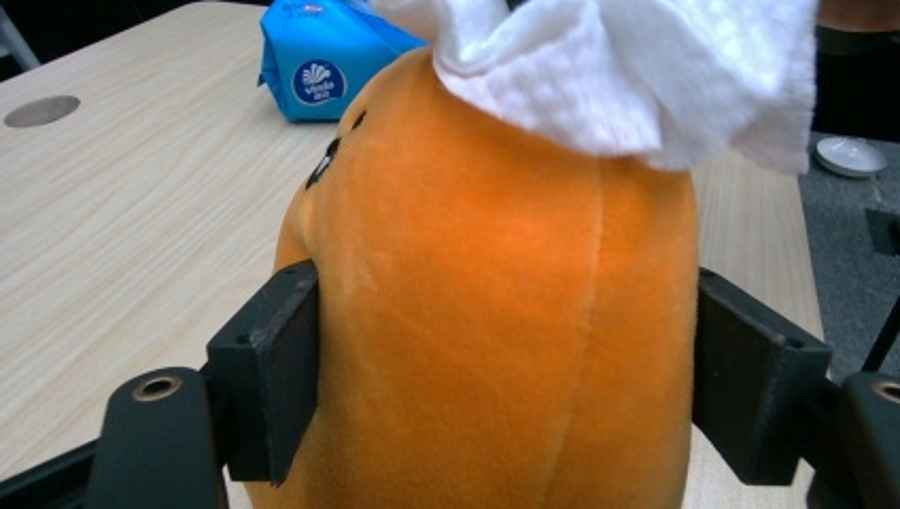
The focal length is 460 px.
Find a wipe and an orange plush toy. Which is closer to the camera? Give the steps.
Wipe: pixel (332, 43), depth ≈ 28.2 cm
Orange plush toy: pixel (497, 242), depth ≈ 6.5 cm
Comparison: 6.5 < 28.2
Closer to the camera: orange plush toy
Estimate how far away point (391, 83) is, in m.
0.081
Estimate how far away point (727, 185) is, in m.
0.263
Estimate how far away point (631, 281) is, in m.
0.065
